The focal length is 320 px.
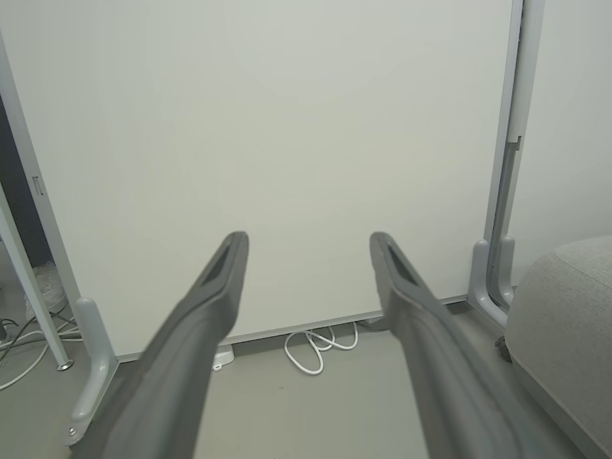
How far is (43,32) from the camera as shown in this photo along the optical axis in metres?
0.517

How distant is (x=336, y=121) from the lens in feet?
2.120

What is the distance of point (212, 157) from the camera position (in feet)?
2.082

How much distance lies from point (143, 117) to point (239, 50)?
21.5cm

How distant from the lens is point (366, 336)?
87.2cm

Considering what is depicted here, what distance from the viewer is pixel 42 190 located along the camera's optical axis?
23.95 inches

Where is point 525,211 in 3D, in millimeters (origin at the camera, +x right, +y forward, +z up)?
(577, 806, 46)

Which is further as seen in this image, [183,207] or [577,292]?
[183,207]

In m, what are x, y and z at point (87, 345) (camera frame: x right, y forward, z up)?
(-0.491, 0.731, -0.262)

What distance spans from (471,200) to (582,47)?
416mm

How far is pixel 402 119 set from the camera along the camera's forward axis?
2.182 feet

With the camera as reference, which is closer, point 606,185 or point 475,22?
point 475,22

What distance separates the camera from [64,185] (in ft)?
2.005

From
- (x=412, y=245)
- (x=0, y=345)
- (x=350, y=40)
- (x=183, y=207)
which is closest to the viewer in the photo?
(x=350, y=40)

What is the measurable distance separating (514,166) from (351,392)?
2.170ft

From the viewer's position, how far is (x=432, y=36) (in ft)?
2.007

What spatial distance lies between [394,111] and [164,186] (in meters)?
0.493

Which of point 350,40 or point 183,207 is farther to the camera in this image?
point 183,207

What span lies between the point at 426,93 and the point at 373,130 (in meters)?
0.138

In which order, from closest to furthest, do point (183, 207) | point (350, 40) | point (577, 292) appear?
point (577, 292), point (350, 40), point (183, 207)

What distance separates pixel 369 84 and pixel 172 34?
37.3cm

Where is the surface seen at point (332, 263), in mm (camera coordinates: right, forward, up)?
(64, 767, -81)

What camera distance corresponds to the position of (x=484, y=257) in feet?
2.729
